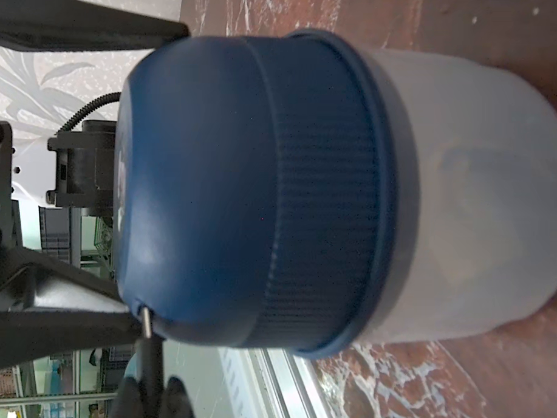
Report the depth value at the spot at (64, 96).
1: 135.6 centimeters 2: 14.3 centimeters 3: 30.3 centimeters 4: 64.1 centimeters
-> 4
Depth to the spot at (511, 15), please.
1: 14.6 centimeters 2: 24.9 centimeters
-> 1
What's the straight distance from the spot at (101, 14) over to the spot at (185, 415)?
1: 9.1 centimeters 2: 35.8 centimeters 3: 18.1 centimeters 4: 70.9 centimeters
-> 1
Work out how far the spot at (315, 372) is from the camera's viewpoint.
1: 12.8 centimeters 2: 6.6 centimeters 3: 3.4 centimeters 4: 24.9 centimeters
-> 4
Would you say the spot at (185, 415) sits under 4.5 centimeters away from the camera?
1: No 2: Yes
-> 1
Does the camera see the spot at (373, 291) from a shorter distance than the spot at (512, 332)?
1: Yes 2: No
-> 1
